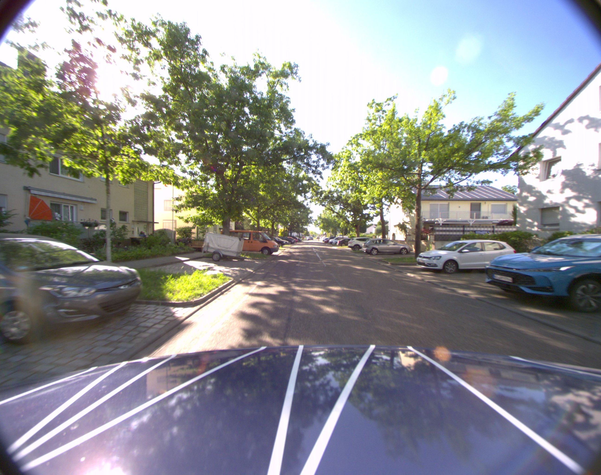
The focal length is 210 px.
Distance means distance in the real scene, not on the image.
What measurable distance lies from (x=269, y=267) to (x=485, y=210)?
29157 millimetres

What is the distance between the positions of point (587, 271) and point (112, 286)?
9.41 meters

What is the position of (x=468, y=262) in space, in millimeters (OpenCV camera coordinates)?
(7111, 975, 9025)

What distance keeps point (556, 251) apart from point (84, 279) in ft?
35.0

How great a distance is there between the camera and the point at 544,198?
12111mm

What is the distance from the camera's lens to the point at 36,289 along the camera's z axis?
306 centimetres

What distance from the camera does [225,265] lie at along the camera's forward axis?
1189 cm

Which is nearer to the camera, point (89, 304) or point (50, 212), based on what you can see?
point (89, 304)

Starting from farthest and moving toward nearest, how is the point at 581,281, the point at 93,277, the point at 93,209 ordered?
1. the point at 93,209
2. the point at 581,281
3. the point at 93,277

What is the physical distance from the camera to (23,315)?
9.40 ft

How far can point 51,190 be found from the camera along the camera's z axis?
1152cm

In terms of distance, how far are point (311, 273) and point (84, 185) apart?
15305 mm

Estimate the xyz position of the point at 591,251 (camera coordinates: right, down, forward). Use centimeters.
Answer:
(692, 28, 505)

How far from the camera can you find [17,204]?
10159mm

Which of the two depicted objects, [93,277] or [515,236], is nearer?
[93,277]

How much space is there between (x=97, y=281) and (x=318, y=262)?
1136cm

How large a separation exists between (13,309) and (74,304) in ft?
1.88

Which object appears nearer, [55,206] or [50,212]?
[50,212]

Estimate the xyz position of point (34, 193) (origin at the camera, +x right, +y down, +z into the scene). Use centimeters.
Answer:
(-1348, -232, 1066)

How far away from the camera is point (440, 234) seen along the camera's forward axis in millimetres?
18633

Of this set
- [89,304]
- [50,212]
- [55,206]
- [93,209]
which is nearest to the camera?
[89,304]

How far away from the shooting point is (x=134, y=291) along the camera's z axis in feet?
13.4

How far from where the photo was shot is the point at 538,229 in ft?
40.9
